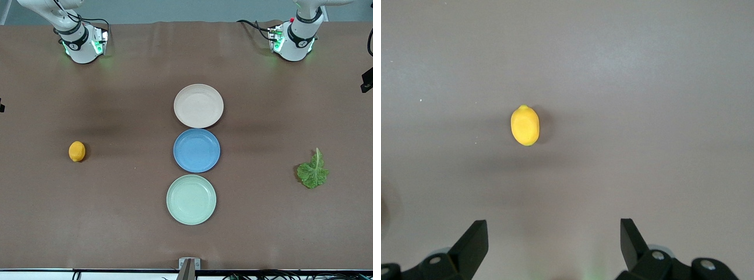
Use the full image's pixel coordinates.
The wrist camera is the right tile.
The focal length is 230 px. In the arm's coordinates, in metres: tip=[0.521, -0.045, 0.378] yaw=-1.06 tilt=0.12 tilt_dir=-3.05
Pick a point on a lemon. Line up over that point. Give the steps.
Lemon: pixel (525, 125)
Where the gripper would land: (570, 130)
Gap right in the picture: about -0.094 m
Gap up in the picture: about 0.022 m
Picture right, in the arm's axes = (cos(yaw), sin(yaw)) = (cos(-1.06), sin(-1.06)) = (0.489, -0.872)
Picture up, in the arm's axes = (-sin(yaw), cos(yaw)) = (0.872, 0.489)
Move = gap right * picture right + gap up * picture up = -0.094 * (0.489, -0.872) + 0.022 * (0.872, 0.489) = (-0.027, 0.093) m
Goal = tip + move = (0.521, -0.045) + (-0.027, 0.093) = (0.494, 0.048) m
Distance to move = sqrt((-0.027)^2 + 0.093^2) = 0.097 m
Lined up before moving (within 0.02 m)? 0.097 >= 0.02, so no
